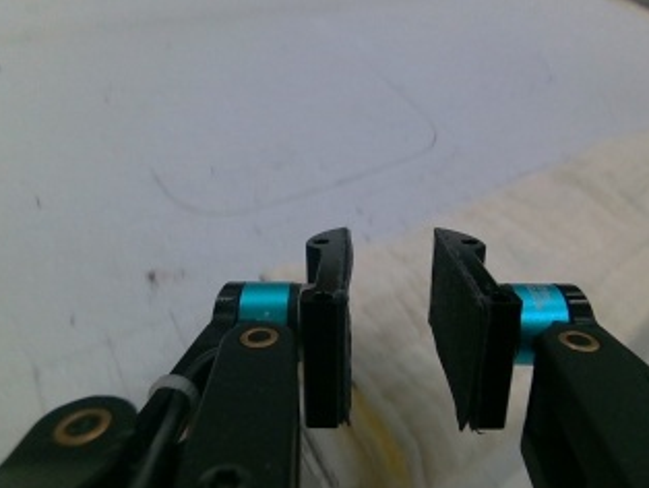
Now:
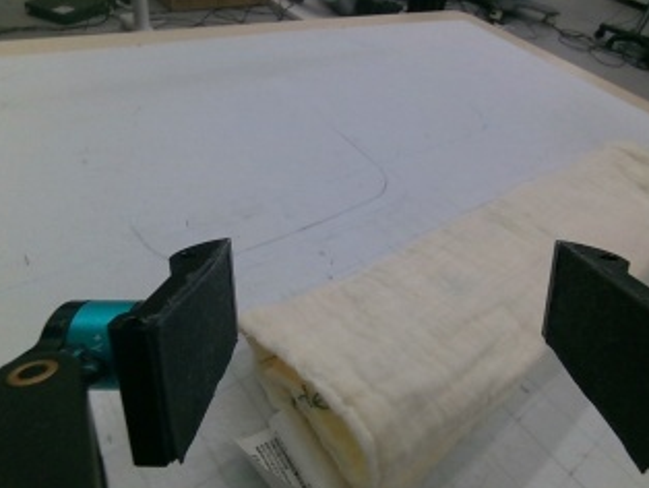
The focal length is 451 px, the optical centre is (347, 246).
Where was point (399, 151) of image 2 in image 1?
[452, 102]
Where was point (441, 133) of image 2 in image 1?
[500, 84]
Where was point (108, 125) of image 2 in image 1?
[135, 61]
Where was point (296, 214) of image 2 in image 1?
[333, 166]
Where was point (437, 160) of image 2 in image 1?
[494, 113]
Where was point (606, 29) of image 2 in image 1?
out of view
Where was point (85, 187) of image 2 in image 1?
[106, 126]
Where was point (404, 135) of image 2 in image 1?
[458, 85]
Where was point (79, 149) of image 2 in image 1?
[102, 87]
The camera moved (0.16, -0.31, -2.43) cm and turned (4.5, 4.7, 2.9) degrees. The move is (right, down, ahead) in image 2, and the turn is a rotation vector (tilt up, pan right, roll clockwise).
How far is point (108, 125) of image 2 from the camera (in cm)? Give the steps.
Same point in image 1: (135, 61)
Lens distortion: small
Corrected for the turn = (135, 61) rotated by (-4.5, -4.7, -2.9) degrees = (86, 106)
Parallax in x = 86 − 108 = -22 px
Pixels from centre = 86 − 347 = -261 px
Depth = (focal length × move right − pixels from centre × move ahead) / parallax = (451 × 0.16 − (-261) × (-2.43)) / (-22) = (72.16 − 634.23) / (-22) = -562.07 / (-22) = 25.5 cm
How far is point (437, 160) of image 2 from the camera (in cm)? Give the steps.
Same point in image 1: (494, 113)
Lens distortion: small
Corrected for the turn = (494, 113) rotated by (-4.5, -4.7, -2.9) degrees = (446, 147)
Parallax in y = 147 − 160 = -13 px
Pixels from centre = 147 − 246 = -99 px
Depth = (focal length × move down − pixels from centre × move ahead) / parallax = (451 × (-0.31) − (-99) × (-2.43)) / (-13) = (-139.81 − 240.57) / (-13) = -380.38 / (-13) = 29.3 cm
